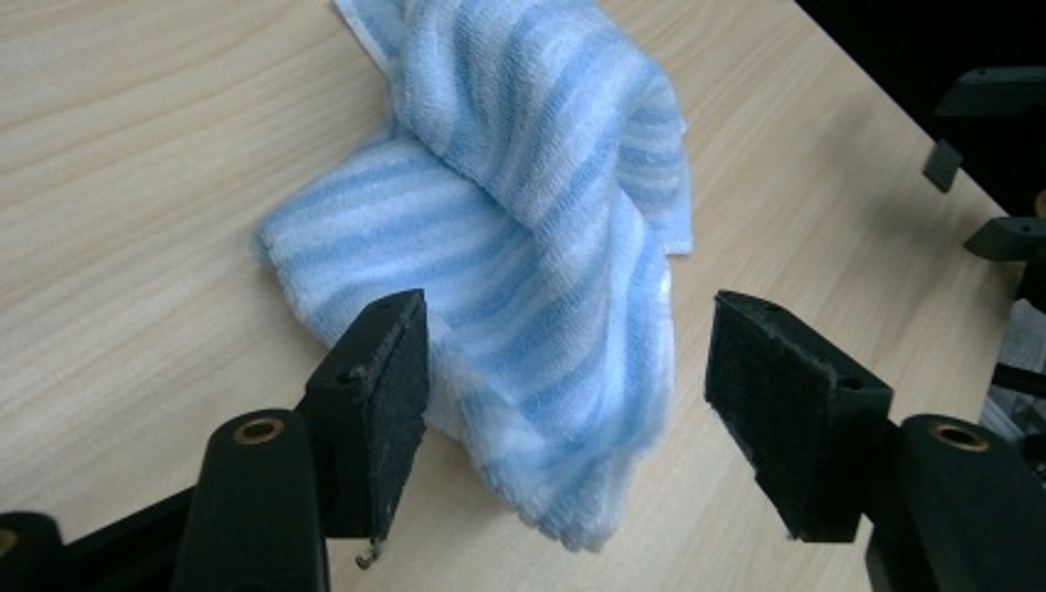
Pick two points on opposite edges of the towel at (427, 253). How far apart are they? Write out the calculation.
Actual span ≈ 14.1 cm
Endpoints: (263, 231), (668, 286)
Span in the image = √((668 − 263)² + (286 − 231)²) = 409 px
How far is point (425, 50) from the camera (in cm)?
16.2
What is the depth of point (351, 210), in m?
0.169
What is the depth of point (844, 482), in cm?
7.2
